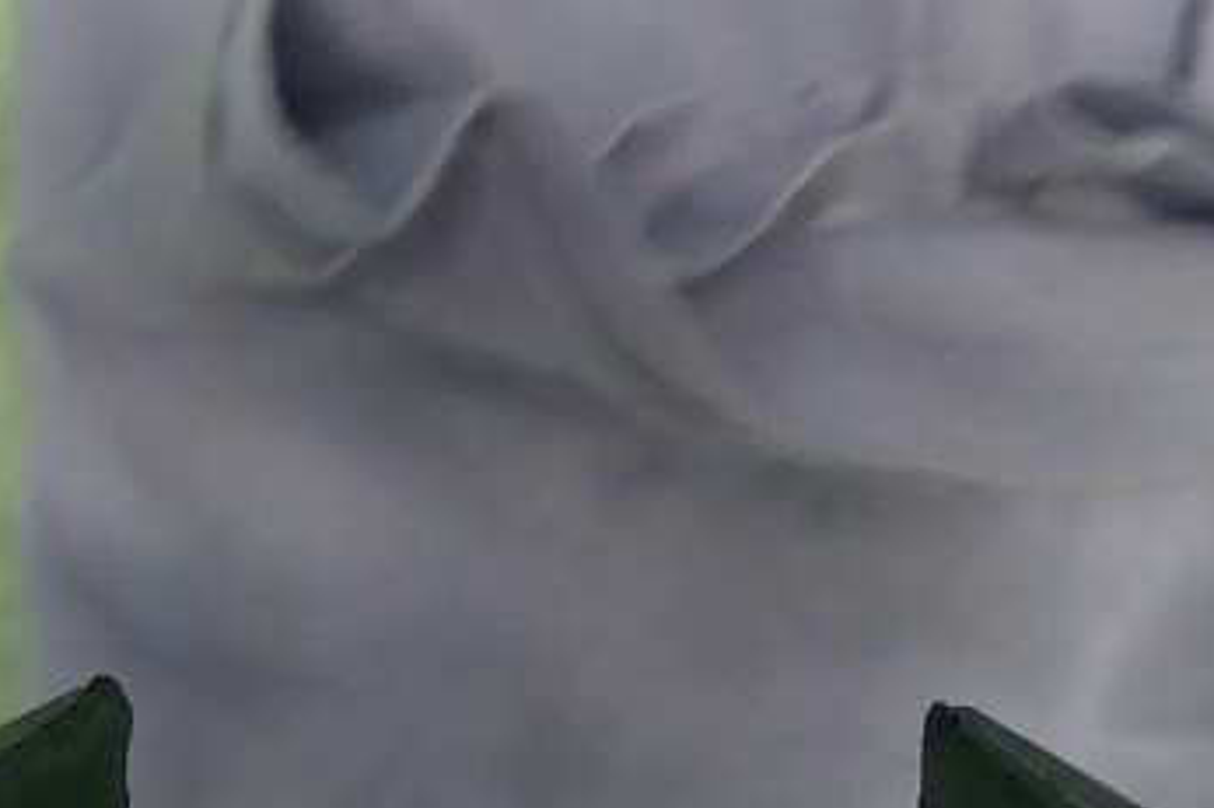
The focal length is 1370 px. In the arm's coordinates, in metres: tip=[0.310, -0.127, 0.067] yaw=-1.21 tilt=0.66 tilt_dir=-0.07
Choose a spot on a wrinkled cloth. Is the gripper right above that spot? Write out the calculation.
Wrinkled cloth: at (715, 243)
Spot straight below the gripper: (420, 579)
Gap right in the picture ~ 0.035 m
Gap up in the picture ~ 0.049 m
Picture right, in the arm's axes = (cos(yaw), sin(yaw)) = (cos(-1.21), sin(-1.21)) = (0.353, -0.936)
Picture up, in the arm's axes = (-sin(yaw), cos(yaw)) = (0.936, 0.353)
Move = gap right * picture right + gap up * picture up = 0.035 * (0.353, -0.936) + 0.049 * (0.936, 0.353) = (0.058, -0.015) m
New position = tip + move = (0.310, -0.127) + (0.058, -0.015) = (0.368, -0.142) m
Distance to move = sqrt(0.058**2 + (-0.015)**2) = 0.060 m
Lined up (within 0.02 m)? 0.060 >= 0.02, so no
